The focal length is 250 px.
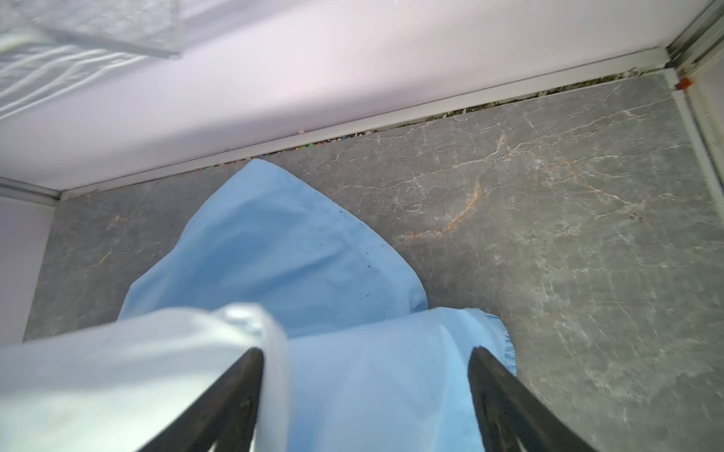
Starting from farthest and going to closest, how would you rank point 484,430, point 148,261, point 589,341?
point 148,261
point 589,341
point 484,430

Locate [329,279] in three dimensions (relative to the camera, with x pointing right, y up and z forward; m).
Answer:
(-0.048, -0.077, 0.343)

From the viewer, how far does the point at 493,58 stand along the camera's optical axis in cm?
31.6

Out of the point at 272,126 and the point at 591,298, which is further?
the point at 272,126

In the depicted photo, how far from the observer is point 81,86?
32.9 centimetres

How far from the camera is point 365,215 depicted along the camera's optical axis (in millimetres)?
358

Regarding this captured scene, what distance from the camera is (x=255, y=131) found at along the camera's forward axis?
42.9cm

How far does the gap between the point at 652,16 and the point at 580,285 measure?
28.6 centimetres

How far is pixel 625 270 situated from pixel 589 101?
7.50 inches

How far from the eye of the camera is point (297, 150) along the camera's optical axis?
0.416 m

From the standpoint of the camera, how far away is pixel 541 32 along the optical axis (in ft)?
0.945

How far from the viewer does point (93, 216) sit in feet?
1.740

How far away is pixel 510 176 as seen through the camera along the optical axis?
31.6 cm

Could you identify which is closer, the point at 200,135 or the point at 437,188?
the point at 437,188

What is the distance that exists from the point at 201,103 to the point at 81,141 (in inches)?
10.32

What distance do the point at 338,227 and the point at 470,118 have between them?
0.229 metres

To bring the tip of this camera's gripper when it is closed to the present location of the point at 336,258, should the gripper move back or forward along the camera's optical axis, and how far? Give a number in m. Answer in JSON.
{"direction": "forward", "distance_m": 0.252}

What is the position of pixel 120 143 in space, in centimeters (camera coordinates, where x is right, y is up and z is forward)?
(-42.9, 12.3, 44.3)

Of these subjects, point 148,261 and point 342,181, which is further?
point 148,261

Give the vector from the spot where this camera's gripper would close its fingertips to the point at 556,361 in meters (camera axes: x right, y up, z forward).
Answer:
(0.202, -0.090, 0.171)

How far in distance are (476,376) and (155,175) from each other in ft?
2.078

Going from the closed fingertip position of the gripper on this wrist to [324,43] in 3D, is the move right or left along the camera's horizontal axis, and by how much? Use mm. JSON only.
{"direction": "left", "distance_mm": 45}

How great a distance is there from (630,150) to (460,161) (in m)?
0.181

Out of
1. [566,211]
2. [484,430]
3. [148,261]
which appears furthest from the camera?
[148,261]

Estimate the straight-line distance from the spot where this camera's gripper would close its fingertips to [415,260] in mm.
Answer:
242

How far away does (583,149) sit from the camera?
30.0 cm

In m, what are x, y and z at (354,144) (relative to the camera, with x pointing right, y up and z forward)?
(-0.016, 0.106, 0.388)
